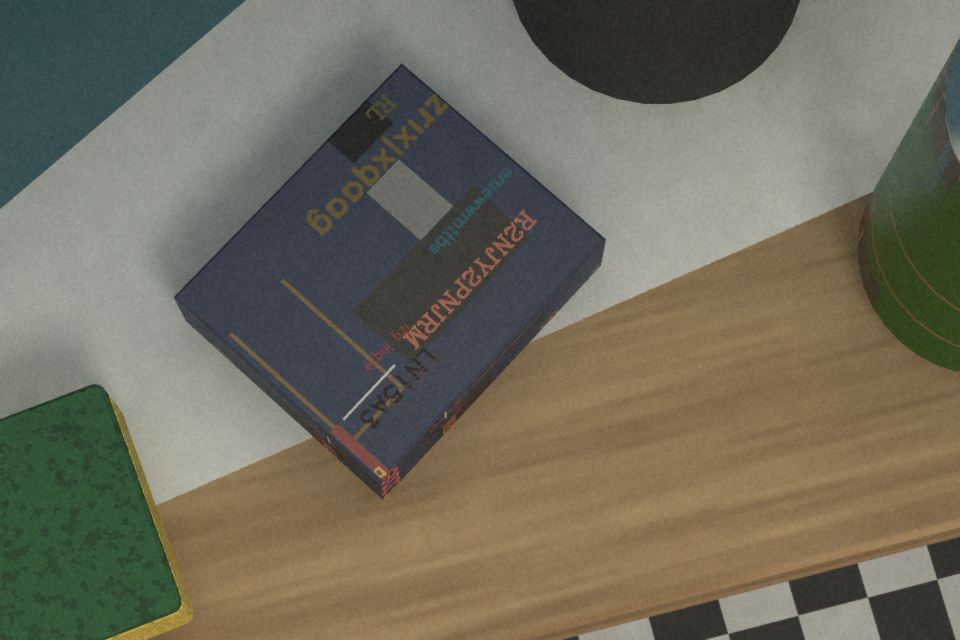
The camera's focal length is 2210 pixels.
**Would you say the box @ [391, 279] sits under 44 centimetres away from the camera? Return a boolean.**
False

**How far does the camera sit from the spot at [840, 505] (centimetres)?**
Around 57.0 centimetres.

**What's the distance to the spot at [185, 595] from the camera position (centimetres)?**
Close to 55.3 centimetres.

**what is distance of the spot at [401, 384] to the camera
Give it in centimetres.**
Looks like 55.0 centimetres.

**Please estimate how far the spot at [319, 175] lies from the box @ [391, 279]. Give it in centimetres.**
It comes to 3.3 centimetres.

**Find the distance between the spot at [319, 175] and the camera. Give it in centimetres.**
Estimated at 56.4 centimetres.

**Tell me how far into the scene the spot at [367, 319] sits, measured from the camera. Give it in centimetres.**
It's 55.4 centimetres away.

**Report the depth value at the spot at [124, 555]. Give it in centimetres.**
Approximately 53.6 centimetres.

